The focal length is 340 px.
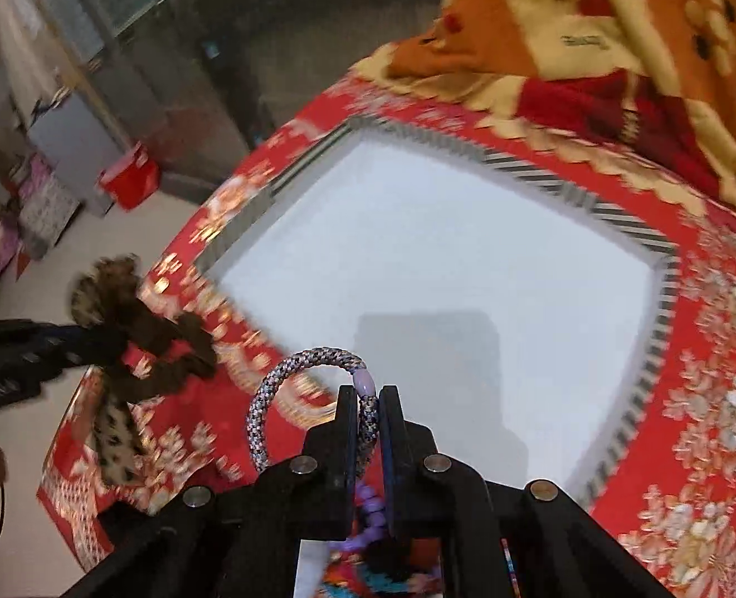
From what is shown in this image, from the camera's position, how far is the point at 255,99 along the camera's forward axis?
3.291ft

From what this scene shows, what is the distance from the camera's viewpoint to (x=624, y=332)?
7.66 inches

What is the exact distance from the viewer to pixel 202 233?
32.4cm

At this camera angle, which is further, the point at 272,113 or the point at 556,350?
the point at 272,113

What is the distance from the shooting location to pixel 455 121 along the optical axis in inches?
13.57

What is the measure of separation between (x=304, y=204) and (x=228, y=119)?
1021 millimetres

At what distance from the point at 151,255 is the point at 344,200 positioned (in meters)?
1.779

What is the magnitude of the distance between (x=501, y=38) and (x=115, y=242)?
2.374 meters

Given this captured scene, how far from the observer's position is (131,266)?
0.482ft

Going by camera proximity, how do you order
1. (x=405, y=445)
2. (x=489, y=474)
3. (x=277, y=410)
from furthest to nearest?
(x=277, y=410) > (x=489, y=474) > (x=405, y=445)

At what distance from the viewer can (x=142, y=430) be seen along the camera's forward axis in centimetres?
23.7

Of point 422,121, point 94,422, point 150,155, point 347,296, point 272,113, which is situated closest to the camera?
point 94,422

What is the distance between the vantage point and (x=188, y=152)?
152.6 centimetres

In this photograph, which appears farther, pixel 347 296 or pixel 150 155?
pixel 150 155

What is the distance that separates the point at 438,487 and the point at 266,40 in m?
1.073

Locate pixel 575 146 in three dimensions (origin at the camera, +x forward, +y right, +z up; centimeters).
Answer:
(29.1, 22.1, 16.3)

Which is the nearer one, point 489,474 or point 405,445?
point 405,445

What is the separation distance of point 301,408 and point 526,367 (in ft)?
0.498

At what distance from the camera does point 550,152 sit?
29.5cm

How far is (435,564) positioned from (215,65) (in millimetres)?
1293

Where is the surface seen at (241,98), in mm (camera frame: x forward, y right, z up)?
(1005, -441, 714)

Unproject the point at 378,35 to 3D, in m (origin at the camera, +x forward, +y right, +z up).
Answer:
(0.601, 0.026, 0.588)

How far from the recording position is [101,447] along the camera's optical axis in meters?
0.133
